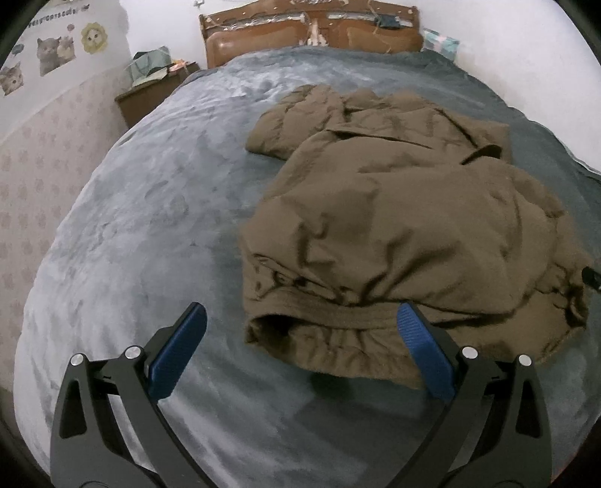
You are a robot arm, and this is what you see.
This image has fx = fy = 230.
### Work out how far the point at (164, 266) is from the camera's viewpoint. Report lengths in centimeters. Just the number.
25.7

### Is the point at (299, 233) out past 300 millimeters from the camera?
nope

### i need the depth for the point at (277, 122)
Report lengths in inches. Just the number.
14.9

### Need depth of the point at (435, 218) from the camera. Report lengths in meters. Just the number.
0.140

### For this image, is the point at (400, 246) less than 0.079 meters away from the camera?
nope

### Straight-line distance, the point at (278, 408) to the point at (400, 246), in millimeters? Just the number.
165

